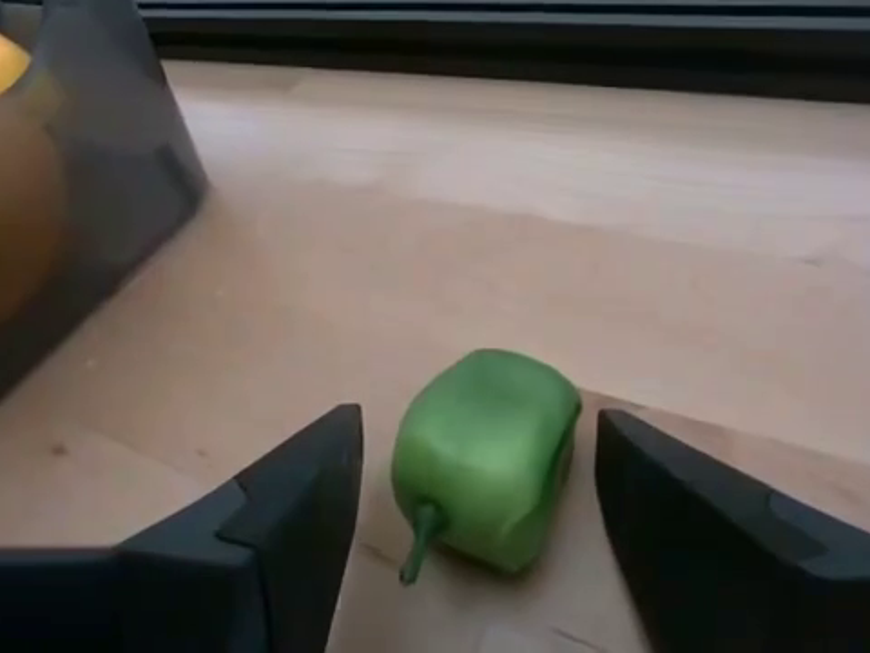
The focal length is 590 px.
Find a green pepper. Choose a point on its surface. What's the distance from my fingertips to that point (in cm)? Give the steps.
Where the fingertips would meet: pixel (487, 432), depth ≈ 10.9 cm
Green pepper: pixel (483, 456), depth ≈ 8.3 cm
Ahead = object depth - fingertip depth = 8.3 - 10.9 = -2.6 cm
Right of the fingertips ≈ -0.3 cm
Down from the fingertips ≈ -0.1 cm
Distance = √(ahead² + right² + down²) = √((-2.6)² + (-0.3)² + (-0.1)²) = 2.6 cm
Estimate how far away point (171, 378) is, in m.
0.139
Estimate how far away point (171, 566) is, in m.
0.041
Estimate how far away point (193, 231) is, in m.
0.182
